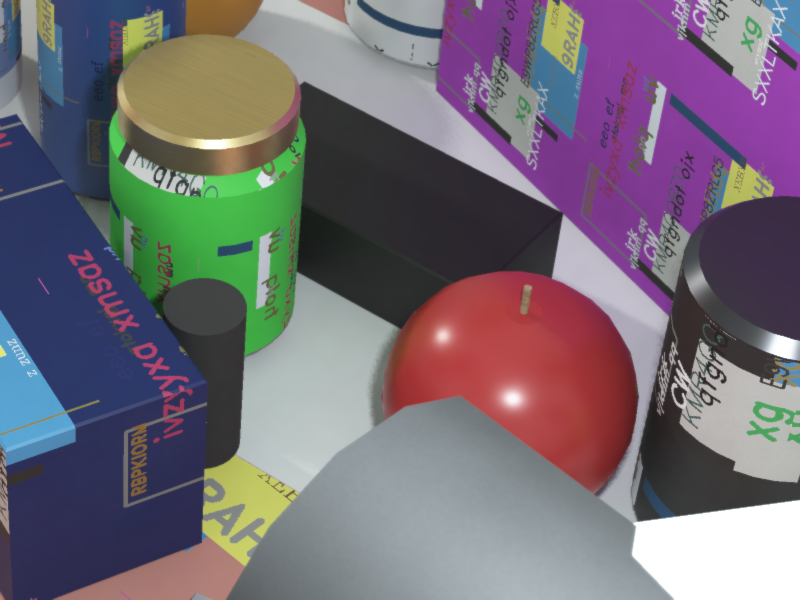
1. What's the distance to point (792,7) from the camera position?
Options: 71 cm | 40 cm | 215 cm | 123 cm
71 cm
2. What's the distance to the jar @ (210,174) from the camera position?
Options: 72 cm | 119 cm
72 cm
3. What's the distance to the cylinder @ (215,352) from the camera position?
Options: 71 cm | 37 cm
71 cm
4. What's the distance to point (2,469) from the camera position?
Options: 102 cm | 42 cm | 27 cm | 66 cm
66 cm
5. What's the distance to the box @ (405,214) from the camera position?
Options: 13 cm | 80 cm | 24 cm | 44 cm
80 cm
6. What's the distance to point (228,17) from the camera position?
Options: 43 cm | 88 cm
88 cm
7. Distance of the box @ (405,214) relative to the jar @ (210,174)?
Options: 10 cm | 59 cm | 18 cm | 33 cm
10 cm
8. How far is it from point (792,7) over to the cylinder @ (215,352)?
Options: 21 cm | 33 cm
21 cm
